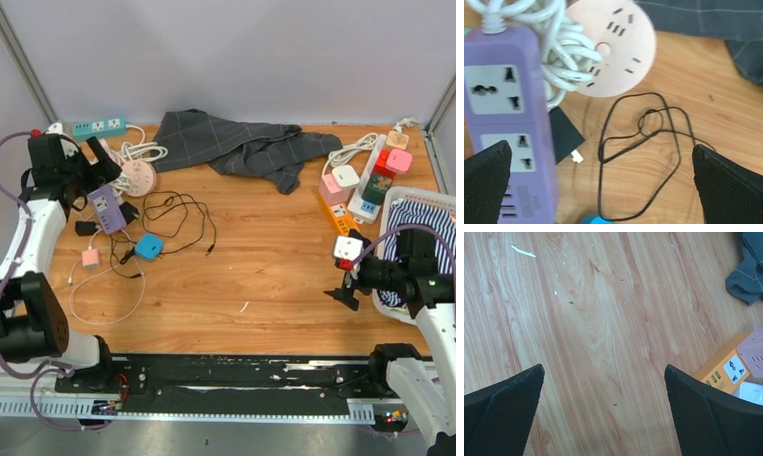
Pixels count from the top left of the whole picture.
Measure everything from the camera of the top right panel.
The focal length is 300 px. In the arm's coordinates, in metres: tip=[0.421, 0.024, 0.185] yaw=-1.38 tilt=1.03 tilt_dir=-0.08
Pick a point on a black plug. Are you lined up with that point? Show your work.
Black plug: at (567, 139)
Going straight down, the gripper lands at: (532, 138)
Offset right in the picture ≈ 0.027 m
Offset up in the picture ≈ 0.000 m
Picture right, in the arm's axes = (cos(yaw), sin(yaw)) = (cos(-1.38), sin(-1.38)) = (0.190, -0.982)
Picture up, in the arm's axes = (-sin(yaw), cos(yaw)) = (0.982, 0.190)
Move = offset right × picture right + offset up × picture up = 0.027 × (0.190, -0.982) + 0.000 × (0.982, 0.190) = (0.005, -0.027) m
Target = tip + move = (0.421, 0.024) + (0.005, -0.027) = (0.426, -0.003) m
Distance to move = √(0.005² + (-0.027)²) = 0.027 m
Lined up (within 0.02 m)? 0.027 ≥ 0.02, so no
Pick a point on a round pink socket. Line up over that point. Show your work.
Round pink socket: at (611, 43)
Going straight down, the gripper lands at: (532, 138)
Offset right in the picture ≈ 0.060 m
Offset up in the picture ≈ 0.090 m
Picture right, in the arm's axes = (cos(yaw), sin(yaw)) = (cos(-1.38), sin(-1.38)) = (0.190, -0.982)
Picture up, in the arm's axes = (-sin(yaw), cos(yaw)) = (0.982, 0.190)
Move = offset right × picture right + offset up × picture up = 0.060 × (0.190, -0.982) + 0.090 × (0.982, 0.190) = (0.100, -0.042) m
Target = tip + move = (0.421, 0.024) + (0.100, -0.042) = (0.521, -0.018) m
Distance to move = √(0.100² + (-0.042)²) = 0.108 m
Lined up to begin with (within 0.02 m)? 0.108 ≥ 0.02, so no
